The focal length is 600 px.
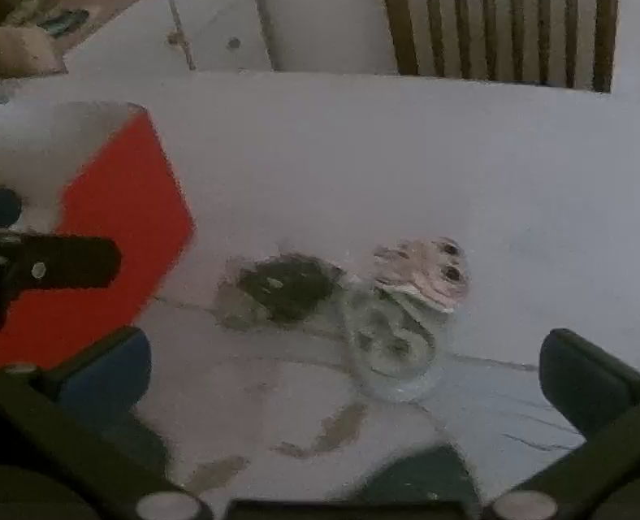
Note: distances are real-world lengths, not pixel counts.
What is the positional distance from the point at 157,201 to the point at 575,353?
338 mm

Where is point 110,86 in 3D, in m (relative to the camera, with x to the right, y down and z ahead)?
(-0.259, -0.207, 0.688)

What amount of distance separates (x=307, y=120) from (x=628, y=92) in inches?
35.25

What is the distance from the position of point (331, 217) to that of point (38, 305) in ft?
0.69

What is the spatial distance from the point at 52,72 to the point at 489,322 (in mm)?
725

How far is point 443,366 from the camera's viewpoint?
318 mm

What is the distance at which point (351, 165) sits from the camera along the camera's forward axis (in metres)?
0.47

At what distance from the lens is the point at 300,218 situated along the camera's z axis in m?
0.44

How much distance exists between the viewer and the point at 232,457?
1.008ft

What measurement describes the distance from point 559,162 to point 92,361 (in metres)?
0.40

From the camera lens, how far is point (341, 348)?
1.136ft

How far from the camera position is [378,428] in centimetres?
30.4

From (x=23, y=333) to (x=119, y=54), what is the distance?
0.71 metres

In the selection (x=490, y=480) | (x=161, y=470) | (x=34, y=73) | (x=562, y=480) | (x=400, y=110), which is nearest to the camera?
(x=562, y=480)

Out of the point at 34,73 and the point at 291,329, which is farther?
the point at 34,73

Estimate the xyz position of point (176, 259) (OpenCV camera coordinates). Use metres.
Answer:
(-0.104, 0.001, 0.430)

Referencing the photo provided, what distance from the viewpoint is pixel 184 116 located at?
1.920 ft

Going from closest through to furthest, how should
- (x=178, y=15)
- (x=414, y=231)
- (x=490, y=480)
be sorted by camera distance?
(x=490, y=480), (x=414, y=231), (x=178, y=15)

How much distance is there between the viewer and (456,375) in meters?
0.32

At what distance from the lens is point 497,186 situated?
41.8 centimetres

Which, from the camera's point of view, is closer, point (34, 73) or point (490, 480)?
point (490, 480)

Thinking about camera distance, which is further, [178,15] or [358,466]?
[178,15]

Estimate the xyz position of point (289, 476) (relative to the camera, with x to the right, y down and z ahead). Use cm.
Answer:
(-1.6, 11.0, 29.3)
